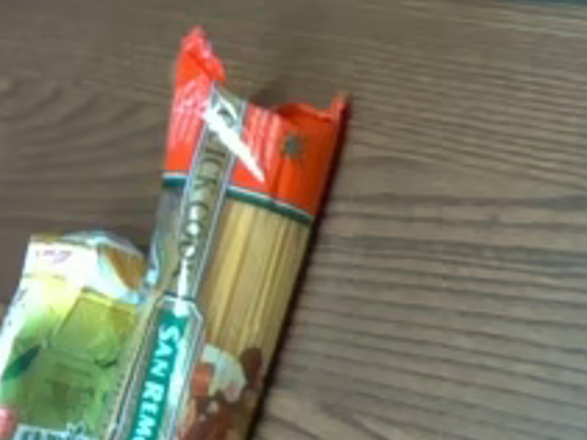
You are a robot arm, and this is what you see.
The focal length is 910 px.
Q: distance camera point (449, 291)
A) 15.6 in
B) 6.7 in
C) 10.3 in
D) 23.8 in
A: A
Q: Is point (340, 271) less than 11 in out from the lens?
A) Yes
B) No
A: B
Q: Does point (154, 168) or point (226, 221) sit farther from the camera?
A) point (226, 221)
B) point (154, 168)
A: B
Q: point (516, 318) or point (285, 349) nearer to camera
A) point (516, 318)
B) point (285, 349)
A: A
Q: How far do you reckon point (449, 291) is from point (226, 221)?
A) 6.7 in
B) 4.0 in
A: B
